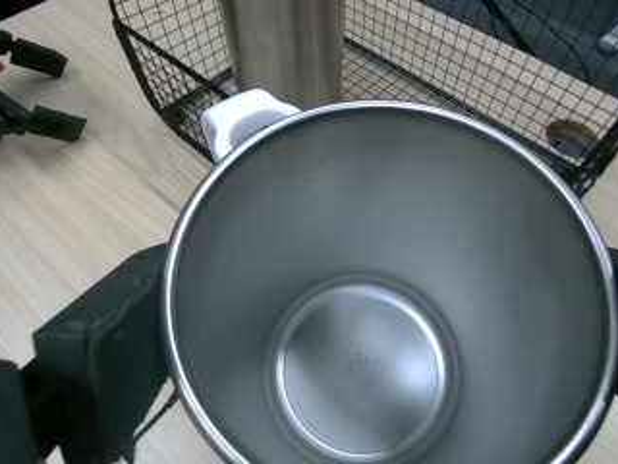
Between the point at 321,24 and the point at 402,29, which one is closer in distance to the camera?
the point at 321,24

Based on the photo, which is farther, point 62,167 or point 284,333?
point 62,167

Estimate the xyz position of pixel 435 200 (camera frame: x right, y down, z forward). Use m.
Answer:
(0.030, -0.008, 0.099)

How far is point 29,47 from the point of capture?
400mm

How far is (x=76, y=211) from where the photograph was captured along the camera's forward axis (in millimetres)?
348

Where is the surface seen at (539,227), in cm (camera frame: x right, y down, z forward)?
(4.8, -0.1, 8.4)

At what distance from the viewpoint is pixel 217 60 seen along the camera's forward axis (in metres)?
0.44

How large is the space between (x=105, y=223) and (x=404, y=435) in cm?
30.8

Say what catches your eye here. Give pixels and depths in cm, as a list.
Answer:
- cup (387, 290): 11.9 cm

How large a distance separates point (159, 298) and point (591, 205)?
1.228 ft

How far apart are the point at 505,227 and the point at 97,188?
348mm

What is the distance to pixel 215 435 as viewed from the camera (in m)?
0.07

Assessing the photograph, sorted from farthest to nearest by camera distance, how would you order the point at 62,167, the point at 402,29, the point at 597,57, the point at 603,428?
1. the point at 597,57
2. the point at 402,29
3. the point at 62,167
4. the point at 603,428

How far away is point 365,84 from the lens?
0.42m

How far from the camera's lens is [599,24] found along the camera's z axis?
1.59 meters

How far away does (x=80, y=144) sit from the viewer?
38.5 centimetres

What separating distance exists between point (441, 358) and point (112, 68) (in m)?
0.45

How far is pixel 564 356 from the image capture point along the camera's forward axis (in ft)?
0.25
